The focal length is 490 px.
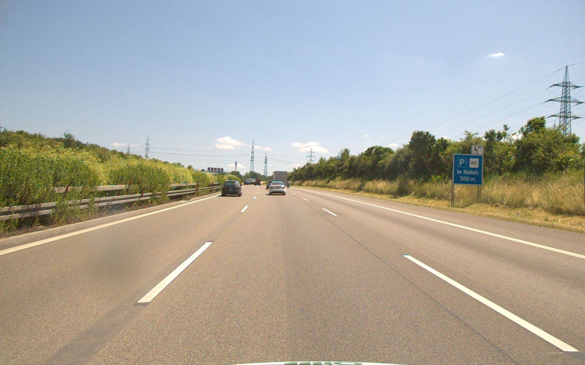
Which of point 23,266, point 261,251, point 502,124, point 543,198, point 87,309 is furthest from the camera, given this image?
point 502,124

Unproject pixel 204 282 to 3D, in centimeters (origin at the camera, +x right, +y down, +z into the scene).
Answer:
(-140, 148, 743)

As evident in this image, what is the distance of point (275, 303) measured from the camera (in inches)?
245

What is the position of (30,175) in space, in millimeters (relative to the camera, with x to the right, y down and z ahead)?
(-6821, -109, 12602)

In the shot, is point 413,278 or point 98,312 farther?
point 413,278

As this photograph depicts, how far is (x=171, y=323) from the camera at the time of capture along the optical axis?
5351 mm

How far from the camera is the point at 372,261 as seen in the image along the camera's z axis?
9524mm

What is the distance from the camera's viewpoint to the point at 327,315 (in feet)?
18.5

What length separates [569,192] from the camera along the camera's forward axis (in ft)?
80.0

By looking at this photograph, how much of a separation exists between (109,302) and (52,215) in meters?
9.08

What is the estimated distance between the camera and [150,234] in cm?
1402

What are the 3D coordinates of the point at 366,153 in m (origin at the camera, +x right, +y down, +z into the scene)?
(10.79, -3.90, 76.63)

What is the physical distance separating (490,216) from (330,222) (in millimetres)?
9900

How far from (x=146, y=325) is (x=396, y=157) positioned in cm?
6307

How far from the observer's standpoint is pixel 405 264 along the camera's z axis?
913 cm

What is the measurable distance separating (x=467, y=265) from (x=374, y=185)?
5728cm

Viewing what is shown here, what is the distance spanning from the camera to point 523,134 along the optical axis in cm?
3510

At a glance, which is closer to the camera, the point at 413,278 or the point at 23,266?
the point at 413,278

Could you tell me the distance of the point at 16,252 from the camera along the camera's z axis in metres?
10.2

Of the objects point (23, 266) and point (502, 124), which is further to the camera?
point (502, 124)

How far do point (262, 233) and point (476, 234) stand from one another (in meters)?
6.56

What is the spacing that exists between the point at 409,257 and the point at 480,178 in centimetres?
2563

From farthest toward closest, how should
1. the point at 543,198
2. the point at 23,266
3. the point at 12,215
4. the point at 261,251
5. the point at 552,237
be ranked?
the point at 543,198 → the point at 552,237 → the point at 12,215 → the point at 261,251 → the point at 23,266
